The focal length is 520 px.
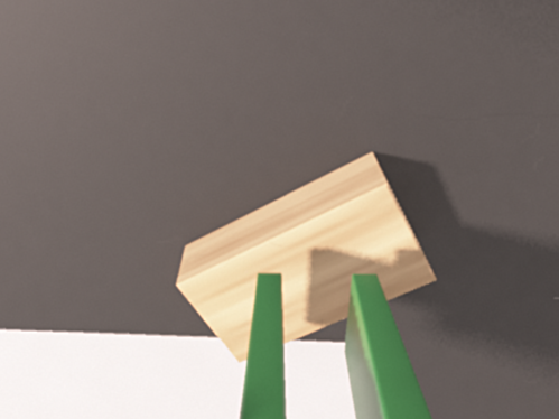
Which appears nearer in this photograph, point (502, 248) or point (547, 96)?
point (547, 96)

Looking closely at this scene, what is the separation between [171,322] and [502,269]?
0.313 ft

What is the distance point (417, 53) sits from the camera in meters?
0.117

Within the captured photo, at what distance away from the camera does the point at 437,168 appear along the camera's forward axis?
0.430ft

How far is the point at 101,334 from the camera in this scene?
154 millimetres

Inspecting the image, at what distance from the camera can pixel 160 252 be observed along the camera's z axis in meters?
0.141

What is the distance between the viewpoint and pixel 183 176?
0.130 metres

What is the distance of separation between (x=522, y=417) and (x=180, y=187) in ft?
0.449

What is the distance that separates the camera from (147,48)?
115mm

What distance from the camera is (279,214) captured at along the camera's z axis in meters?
0.126

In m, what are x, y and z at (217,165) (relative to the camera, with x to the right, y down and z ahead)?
(-0.015, -0.011, 0.129)

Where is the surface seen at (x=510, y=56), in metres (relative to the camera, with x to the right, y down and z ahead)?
(0.052, -0.034, 0.118)

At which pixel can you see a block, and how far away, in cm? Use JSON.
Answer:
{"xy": [307, 254], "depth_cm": 12.1}

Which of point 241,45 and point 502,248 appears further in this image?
point 502,248

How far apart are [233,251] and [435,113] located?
0.058 meters

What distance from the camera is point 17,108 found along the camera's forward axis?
12.0cm

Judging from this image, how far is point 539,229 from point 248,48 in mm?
90
